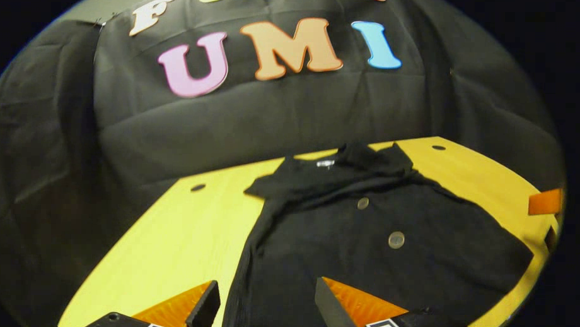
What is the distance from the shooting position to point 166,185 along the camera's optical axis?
723 mm

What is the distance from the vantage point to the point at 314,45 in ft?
2.10

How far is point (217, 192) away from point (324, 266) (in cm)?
36.8

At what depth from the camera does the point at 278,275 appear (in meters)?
0.20

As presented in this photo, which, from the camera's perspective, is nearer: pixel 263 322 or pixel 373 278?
pixel 263 322

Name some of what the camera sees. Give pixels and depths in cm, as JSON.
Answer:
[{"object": "black garment", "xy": [364, 245], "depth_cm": 22.6}, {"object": "yellow tabletop", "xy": [162, 245], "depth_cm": 27.7}]

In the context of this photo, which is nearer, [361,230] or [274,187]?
[361,230]

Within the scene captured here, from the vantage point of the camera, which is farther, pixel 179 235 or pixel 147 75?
pixel 147 75

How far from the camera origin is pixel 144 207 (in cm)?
72.8

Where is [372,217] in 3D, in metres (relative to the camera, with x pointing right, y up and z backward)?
(0.129, -0.088, -0.278)

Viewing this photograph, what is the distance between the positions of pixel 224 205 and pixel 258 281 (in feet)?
0.80

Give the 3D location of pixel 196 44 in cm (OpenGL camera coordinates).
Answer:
(-33.4, 55.3, -59.2)

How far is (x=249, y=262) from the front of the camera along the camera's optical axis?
22.5 cm

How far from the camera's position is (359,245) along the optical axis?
0.751 ft

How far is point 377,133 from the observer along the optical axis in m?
0.76

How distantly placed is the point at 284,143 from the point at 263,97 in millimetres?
207

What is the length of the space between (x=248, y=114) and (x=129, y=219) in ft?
2.48

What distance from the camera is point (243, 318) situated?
0.466 feet
